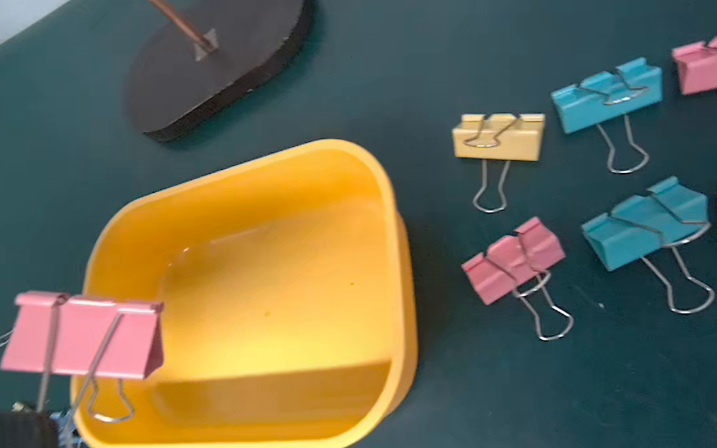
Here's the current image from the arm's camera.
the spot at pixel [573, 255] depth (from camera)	26.6 centimetres
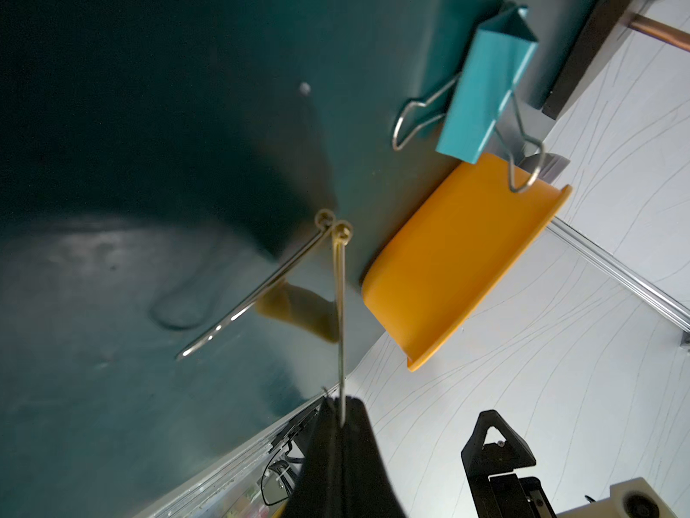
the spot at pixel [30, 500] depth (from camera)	9.3 centimetres
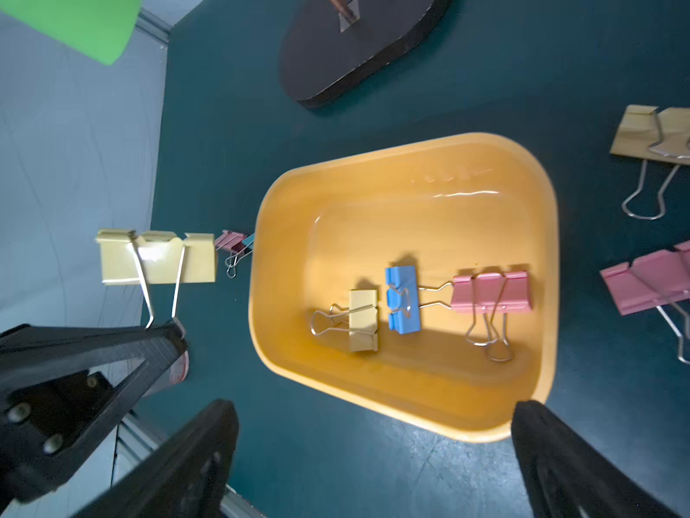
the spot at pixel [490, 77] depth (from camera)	22.9 centimetres
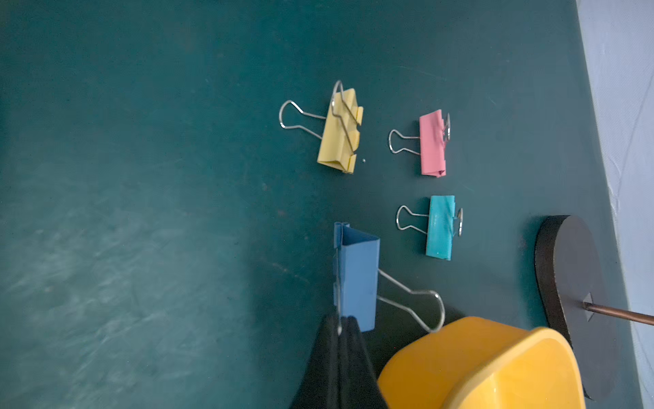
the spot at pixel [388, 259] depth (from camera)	19.6 centimetres
